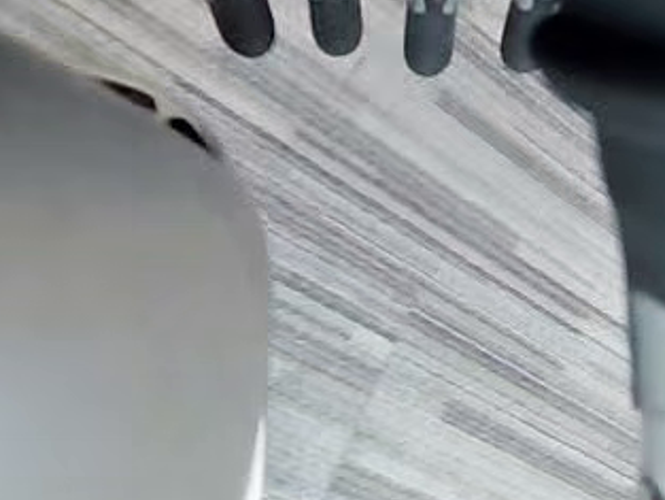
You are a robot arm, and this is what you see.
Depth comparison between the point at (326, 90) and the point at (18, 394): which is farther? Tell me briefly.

The point at (326, 90), I'd say.

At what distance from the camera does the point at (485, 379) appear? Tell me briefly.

I'd estimate 69.7 cm.

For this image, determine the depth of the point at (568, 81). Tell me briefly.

6.8 cm from the camera.

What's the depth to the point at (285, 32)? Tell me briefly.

59.8 cm.

